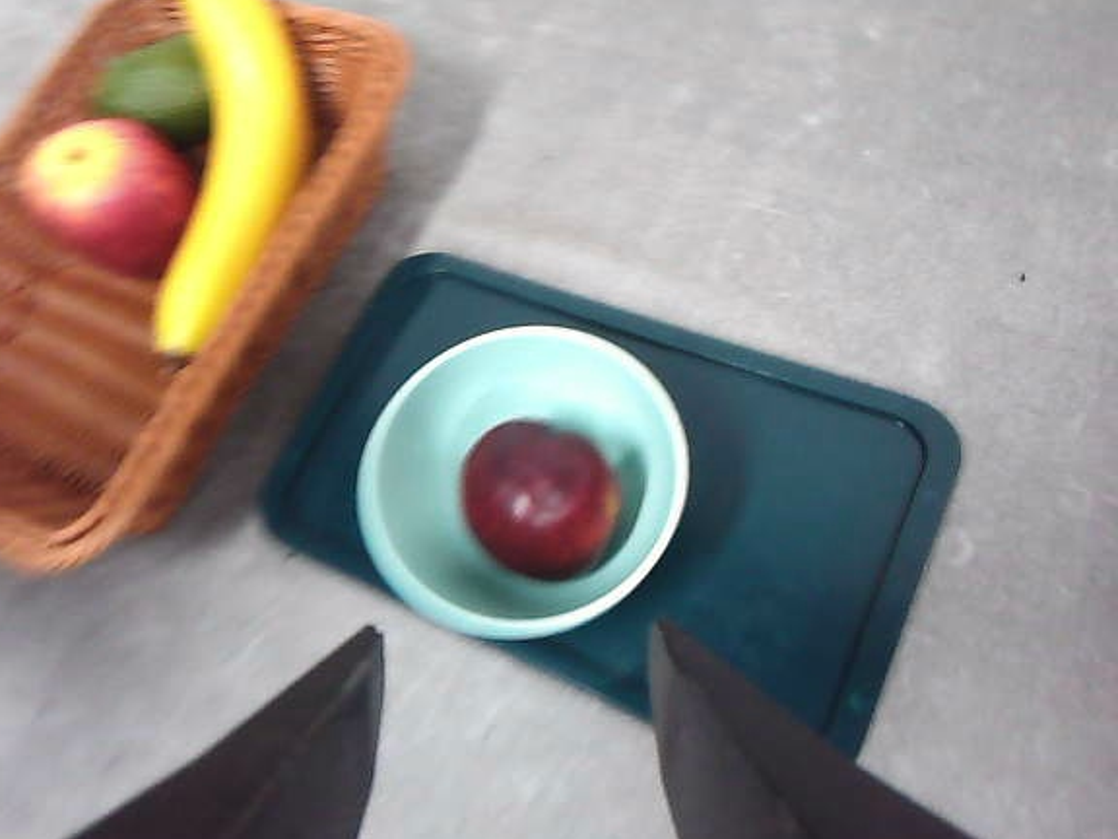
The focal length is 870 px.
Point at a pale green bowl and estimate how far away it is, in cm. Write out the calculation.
Pixel: (408, 513)
Opposite edges: (405, 600), (641, 364)
Size in the image = √((641 - 405)² + (600 - 364)²) = 334 px
True size ≈ 12.3 cm
Distance = focal length · true size / size in the image = 870 · 12.3 / 334 = 32.0 cm
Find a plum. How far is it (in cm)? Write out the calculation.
Pixel: (542, 498)
Opposite edges: (462, 479), (615, 522)
Size in the image = √((615 - 462)² + (522 - 479)²) = 159 px
True size ≈ 6.0 cm
Distance = focal length · true size / size in the image = 870 · 6.0 / 159 = 32.8 cm
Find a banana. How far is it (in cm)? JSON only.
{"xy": [237, 152], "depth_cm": 40.7}
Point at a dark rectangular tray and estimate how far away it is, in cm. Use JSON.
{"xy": [808, 544], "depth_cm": 34.4}
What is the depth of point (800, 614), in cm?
33.4
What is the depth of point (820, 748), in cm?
8.7
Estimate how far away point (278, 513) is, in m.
0.393
